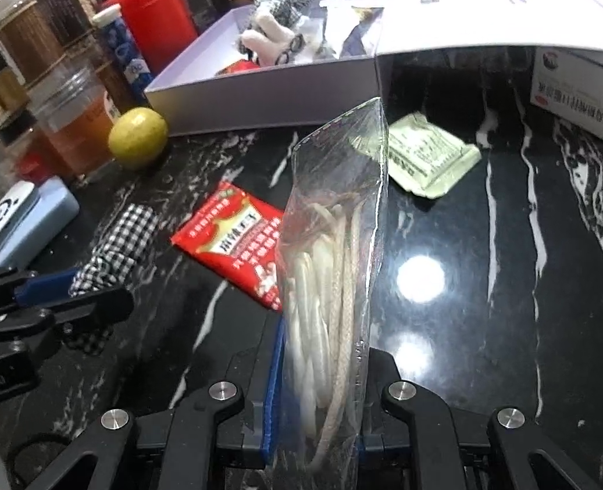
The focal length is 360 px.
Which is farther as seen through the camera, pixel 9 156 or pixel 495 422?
pixel 9 156

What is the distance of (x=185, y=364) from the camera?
18.8cm

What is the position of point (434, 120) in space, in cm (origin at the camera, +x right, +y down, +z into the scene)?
(10.4, -9.7, 25.5)

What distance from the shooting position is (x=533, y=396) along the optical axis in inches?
5.10

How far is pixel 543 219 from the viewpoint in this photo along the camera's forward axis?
18.0 centimetres

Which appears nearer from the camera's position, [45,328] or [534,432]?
[534,432]

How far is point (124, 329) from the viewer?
0.213 m

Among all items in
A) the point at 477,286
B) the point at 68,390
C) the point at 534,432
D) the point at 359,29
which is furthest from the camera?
the point at 359,29

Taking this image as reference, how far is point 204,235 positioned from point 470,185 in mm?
177

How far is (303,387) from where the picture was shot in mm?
90

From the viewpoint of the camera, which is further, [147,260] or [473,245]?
[147,260]

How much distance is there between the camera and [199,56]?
0.369 m

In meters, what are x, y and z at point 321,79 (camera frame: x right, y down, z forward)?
(0.014, -0.124, 0.250)

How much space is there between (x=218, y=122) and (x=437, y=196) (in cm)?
20.8

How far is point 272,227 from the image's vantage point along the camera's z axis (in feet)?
0.710

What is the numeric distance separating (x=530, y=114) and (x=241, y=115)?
248 millimetres

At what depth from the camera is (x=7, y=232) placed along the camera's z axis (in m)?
0.267

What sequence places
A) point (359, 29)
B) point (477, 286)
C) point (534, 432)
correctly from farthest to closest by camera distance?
point (359, 29) > point (477, 286) > point (534, 432)

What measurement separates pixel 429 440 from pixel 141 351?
7.39 inches

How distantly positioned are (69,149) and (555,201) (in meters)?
0.419

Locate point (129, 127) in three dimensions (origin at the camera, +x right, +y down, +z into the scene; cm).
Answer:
(-15.5, -10.4, 28.2)

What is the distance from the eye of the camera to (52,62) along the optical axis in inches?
10.13

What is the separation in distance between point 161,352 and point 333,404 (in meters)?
0.149
